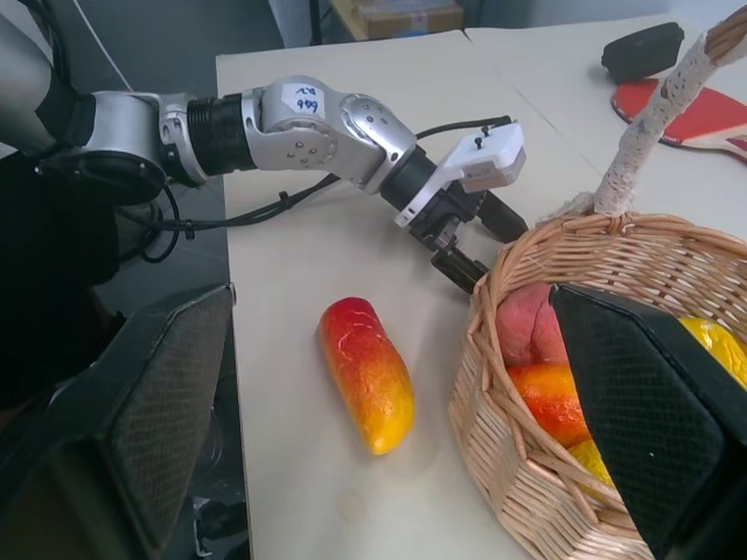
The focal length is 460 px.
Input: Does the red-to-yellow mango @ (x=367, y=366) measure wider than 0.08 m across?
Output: No.
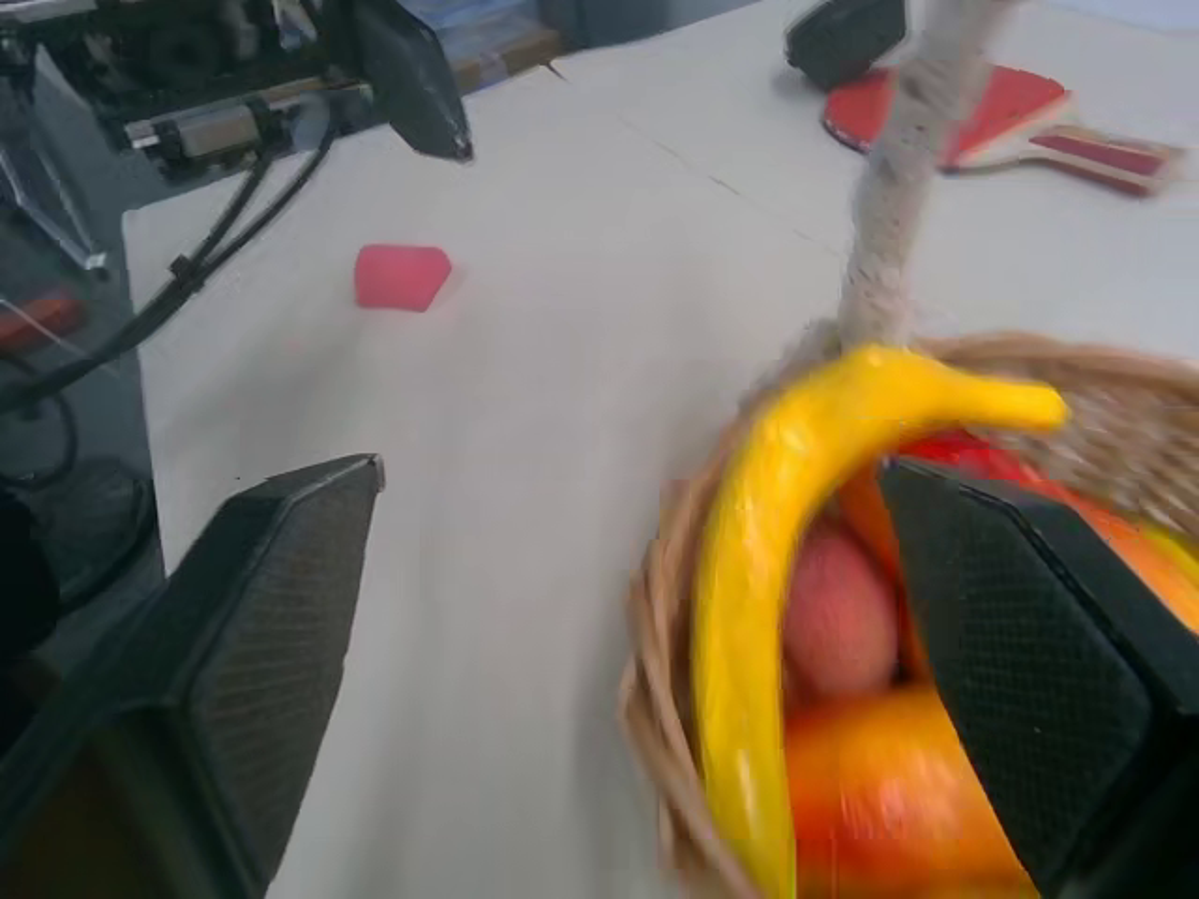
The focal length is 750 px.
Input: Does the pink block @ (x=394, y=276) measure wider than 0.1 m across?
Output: No.
